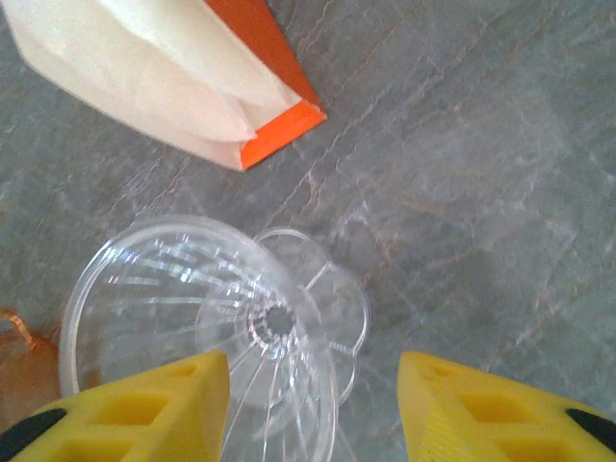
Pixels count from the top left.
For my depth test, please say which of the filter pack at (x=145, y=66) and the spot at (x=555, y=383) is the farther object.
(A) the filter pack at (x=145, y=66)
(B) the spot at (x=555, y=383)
B
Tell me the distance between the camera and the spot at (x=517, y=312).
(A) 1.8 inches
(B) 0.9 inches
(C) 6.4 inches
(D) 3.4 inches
C
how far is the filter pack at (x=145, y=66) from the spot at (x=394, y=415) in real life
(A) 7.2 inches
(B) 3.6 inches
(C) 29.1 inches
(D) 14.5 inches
A
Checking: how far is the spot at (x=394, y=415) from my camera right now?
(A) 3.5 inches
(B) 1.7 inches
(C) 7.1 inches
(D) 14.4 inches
C
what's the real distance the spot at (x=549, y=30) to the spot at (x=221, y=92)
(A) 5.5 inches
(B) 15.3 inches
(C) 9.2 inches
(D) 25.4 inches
A
